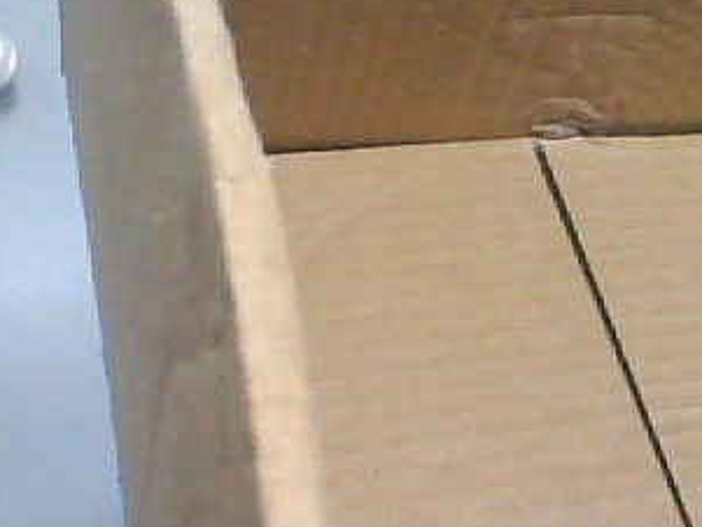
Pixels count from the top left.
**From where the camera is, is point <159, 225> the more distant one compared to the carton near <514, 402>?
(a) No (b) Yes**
a

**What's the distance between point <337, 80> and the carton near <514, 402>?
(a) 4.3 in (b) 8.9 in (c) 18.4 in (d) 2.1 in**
a

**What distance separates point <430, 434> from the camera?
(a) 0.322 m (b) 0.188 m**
a

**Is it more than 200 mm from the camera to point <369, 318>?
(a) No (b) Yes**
b

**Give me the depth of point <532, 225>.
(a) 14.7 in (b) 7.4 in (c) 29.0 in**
a

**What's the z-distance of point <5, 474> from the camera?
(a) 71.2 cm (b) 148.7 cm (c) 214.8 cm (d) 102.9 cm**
d

